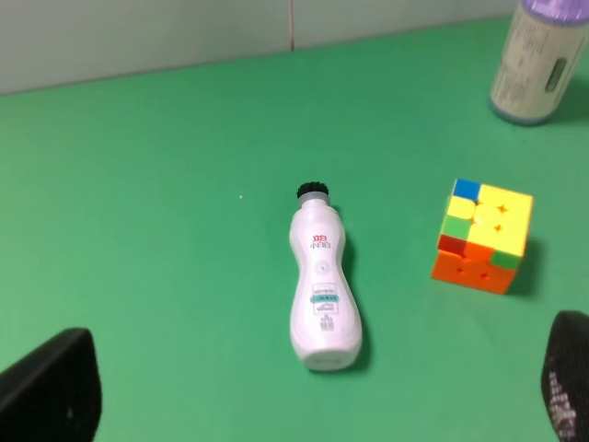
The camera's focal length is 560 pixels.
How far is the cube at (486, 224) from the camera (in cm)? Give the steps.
True span ≈ 6.3 cm
Opposite edges: (472, 287), (495, 187)
Span in the image = √((495 - 472)² + (287 - 187)²) = 103 px
Distance from the camera = focal length · true span / span in the image = 560 · 6.3 / 103 = 34.3 cm
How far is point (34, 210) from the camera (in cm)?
43.1
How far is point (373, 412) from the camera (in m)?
0.304
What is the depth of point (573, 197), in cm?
39.8
